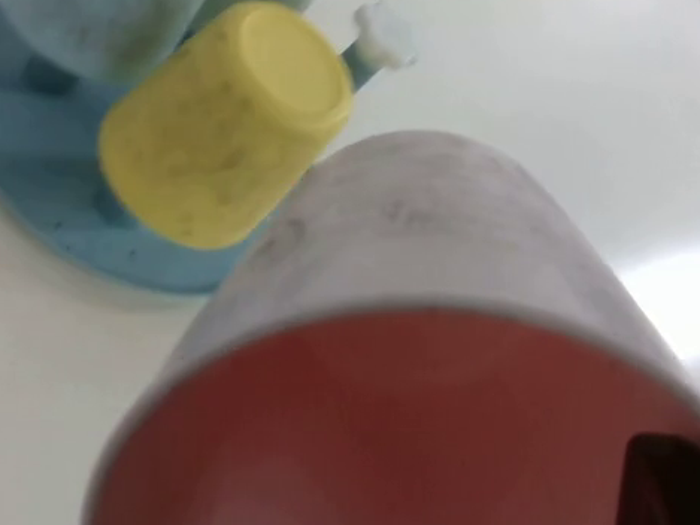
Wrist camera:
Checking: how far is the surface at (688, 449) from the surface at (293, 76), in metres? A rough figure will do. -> 0.24 m.
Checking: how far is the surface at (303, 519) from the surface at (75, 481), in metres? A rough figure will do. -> 0.24 m.
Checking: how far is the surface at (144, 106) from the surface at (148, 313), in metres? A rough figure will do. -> 0.12 m.
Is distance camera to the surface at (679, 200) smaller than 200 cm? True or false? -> True.
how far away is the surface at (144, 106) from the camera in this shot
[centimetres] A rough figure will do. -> 34 cm.
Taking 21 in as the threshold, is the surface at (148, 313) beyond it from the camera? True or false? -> False.
